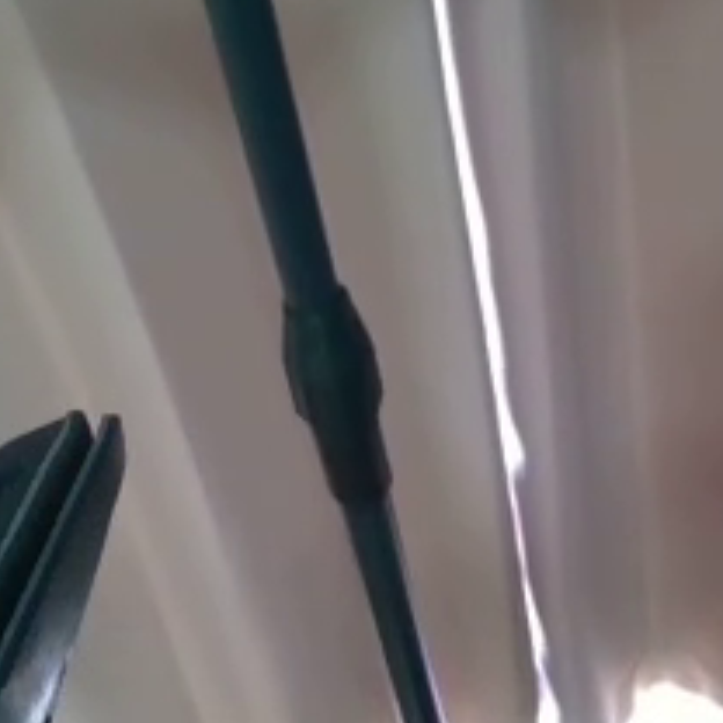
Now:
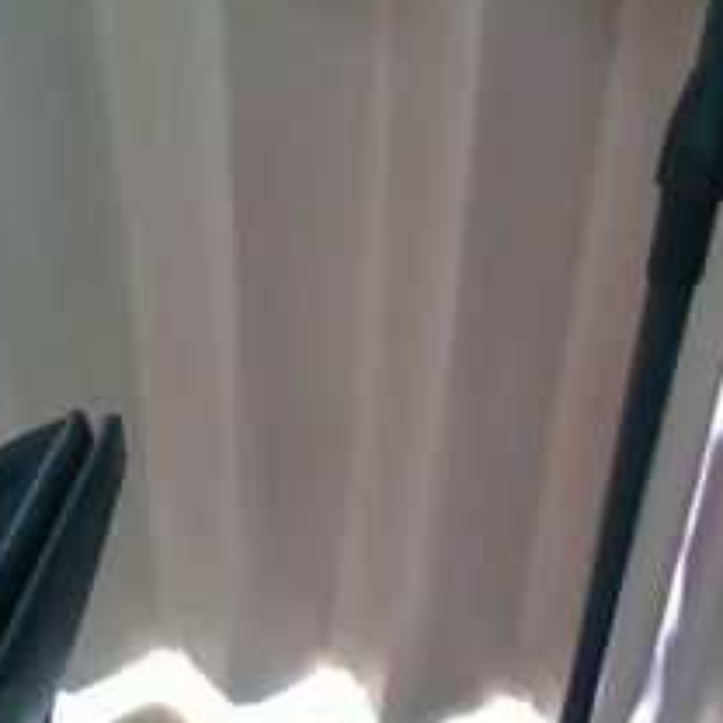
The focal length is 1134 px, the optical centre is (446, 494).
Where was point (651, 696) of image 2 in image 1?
[547, 702]
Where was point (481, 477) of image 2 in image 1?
[292, 583]
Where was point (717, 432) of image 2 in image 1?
[513, 468]
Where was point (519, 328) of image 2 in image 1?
[266, 438]
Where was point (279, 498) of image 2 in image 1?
[100, 672]
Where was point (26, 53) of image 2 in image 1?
out of view
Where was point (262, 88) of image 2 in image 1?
out of view
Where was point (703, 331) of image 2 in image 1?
[452, 379]
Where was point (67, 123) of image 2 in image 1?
out of view
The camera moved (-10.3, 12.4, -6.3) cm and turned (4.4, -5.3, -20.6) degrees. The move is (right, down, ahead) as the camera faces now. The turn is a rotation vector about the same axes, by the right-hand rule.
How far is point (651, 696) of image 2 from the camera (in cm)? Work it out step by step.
Same point in image 1: (547, 702)
Lens distortion: small
With the camera's turn undone = (547, 702) rotated by (-4.4, 5.3, 20.6) degrees = (556, 836)
Disparity in y = 836 - 696 = 140 px
Pixels from centre = 836 - 494 = 342 px
Depth = (focal length * move down - pixels from centre * move ahead) / disparity = (1134 * 12.4 - 342 * (-6.3)) / 140 = (14061.6 - (-2154.6)) / 140 = 16216.2 / 140 = 115.8 cm
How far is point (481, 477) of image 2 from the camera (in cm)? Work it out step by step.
Same point in image 1: (292, 583)
Lens distortion: small
With the camera's turn undone = (292, 583) rotated by (-4.4, 5.3, 20.6) degrees = (358, 627)
Disparity in y = 627 - 477 = 150 px
Pixels from centre = 627 - 494 = 133 px
Depth = (focal length * move down - pixels from centre * move ahead) / disparity = (1134 * 12.4 - 133 * (-6.3)) / 150 = (14061.6 - (-837.9)) / 150 = 14899.5 / 150 = 99.3 cm
